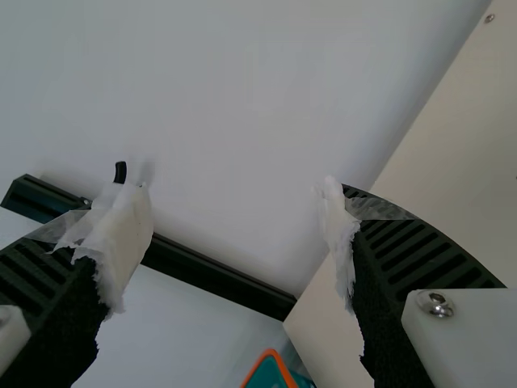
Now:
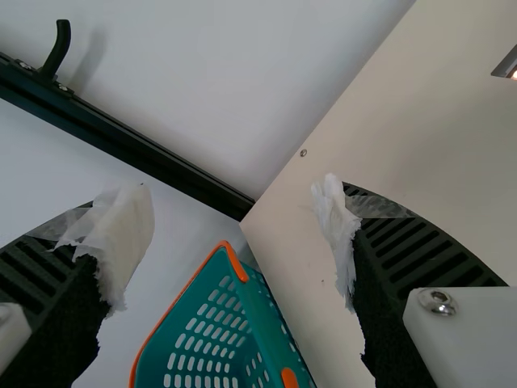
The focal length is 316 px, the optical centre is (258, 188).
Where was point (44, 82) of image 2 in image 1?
hidden
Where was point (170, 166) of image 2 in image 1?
[213, 275]
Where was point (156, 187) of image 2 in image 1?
[199, 293]
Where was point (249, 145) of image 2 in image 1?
[284, 243]
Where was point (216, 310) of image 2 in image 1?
out of view
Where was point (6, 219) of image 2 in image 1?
hidden
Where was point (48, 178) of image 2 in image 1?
hidden
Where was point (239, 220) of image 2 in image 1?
[282, 319]
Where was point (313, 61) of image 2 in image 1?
[337, 162]
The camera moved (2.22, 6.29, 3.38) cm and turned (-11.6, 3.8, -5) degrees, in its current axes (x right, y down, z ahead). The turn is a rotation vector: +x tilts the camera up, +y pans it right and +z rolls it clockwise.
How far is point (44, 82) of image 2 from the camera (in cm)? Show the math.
Match in image 1: hidden, so can't triangulate
Estimated depth ≈ 40.0 cm
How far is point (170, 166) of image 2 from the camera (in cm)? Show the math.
Match in image 1: (213, 275)
Lens distortion: small
Corrected for the turn = (213, 275) rotated by (11.6, -3.8, 5) degrees = (189, 205)
Shift in y = 205 - 166 = 39 px
Pixels from centre = 205 - 188 = 17 px
Depth = (focal length * move down - pixels from centre * move ahead) / shift = (316 * 6.29 - 17 * 3.38) / 39 = (1987.64 - 57.46) / 39 = 1930.18 / 39 = 49.5 cm
